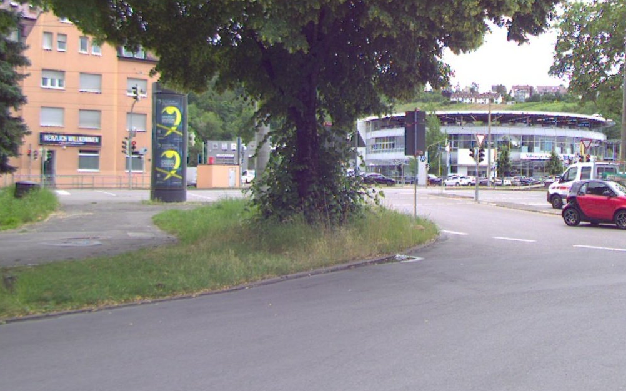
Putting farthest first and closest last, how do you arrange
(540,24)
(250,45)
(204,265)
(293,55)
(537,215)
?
(537,215), (250,45), (293,55), (540,24), (204,265)

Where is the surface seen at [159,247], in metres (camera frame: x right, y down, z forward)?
(-2.83, 0.91, 12.01)

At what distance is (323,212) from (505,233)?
5191 mm

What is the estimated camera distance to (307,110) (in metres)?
13.8

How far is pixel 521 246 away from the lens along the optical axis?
12.7 m

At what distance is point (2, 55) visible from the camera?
24.5 meters

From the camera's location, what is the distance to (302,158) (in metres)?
13.9

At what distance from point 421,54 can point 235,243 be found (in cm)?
664

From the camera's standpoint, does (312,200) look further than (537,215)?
No

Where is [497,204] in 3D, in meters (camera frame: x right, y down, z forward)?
(8.39, 0.42, 27.19)

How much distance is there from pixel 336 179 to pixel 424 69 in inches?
159

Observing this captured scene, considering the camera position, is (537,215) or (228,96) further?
(537,215)

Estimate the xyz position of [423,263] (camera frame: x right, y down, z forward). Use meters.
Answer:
(1.87, 1.11, 10.31)

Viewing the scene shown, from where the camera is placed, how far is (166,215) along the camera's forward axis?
19196 millimetres

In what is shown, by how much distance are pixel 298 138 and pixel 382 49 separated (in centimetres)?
334

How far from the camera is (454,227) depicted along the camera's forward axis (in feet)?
58.5

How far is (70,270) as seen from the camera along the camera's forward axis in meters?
10.0

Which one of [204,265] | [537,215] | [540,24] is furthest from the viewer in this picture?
[537,215]

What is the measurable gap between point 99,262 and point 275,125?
5170mm

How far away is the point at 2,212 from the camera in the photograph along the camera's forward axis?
61.6 feet

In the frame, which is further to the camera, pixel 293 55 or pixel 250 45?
pixel 250 45

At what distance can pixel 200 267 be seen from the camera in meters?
9.73

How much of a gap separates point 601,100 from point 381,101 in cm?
3513
